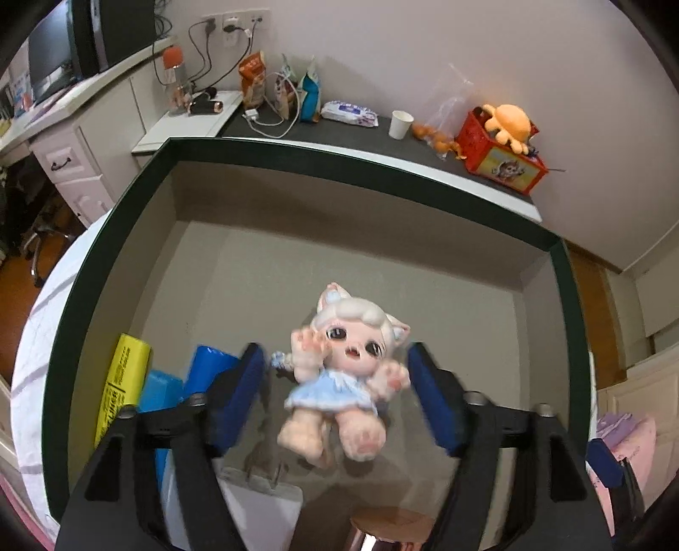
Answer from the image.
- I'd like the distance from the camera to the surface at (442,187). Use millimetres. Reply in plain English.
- That's 133 millimetres.
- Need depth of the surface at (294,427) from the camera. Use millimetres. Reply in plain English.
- Close to 75 millimetres.
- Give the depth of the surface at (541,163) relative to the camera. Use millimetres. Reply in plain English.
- Depth: 685 millimetres.
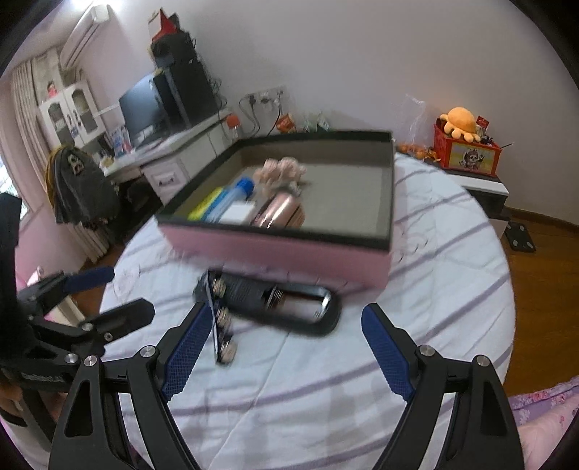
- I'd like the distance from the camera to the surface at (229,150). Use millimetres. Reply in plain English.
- That's 371 millimetres.
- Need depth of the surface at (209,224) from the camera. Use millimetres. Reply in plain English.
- Close to 216 millimetres.
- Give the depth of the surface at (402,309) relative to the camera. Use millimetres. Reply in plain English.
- Depth: 162 millimetres.
